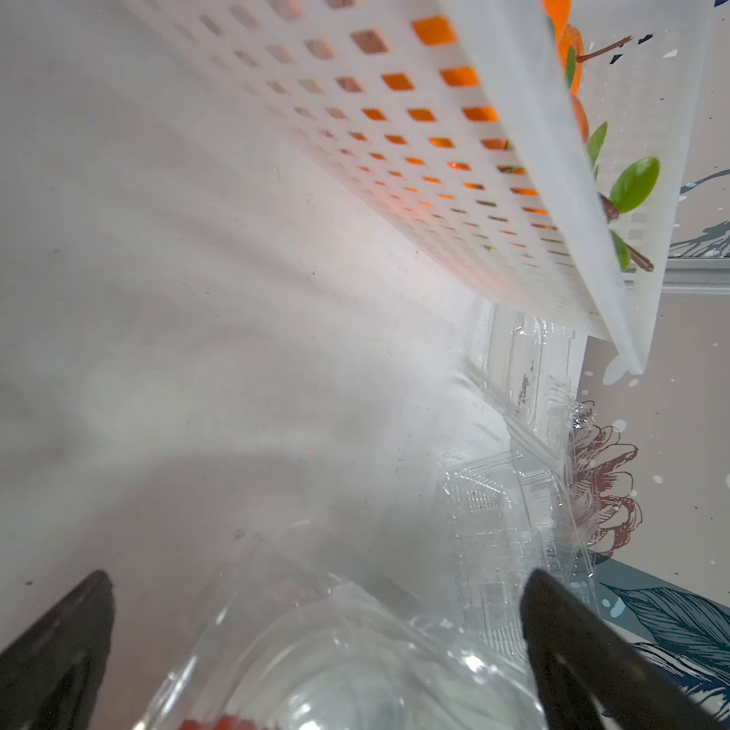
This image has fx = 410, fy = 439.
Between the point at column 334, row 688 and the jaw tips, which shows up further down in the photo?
the point at column 334, row 688
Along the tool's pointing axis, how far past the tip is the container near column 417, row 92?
0.033 m
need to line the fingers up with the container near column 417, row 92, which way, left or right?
right
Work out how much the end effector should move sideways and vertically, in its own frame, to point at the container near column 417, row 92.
0.020 m right / 0.095 m up
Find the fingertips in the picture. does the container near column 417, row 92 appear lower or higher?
higher
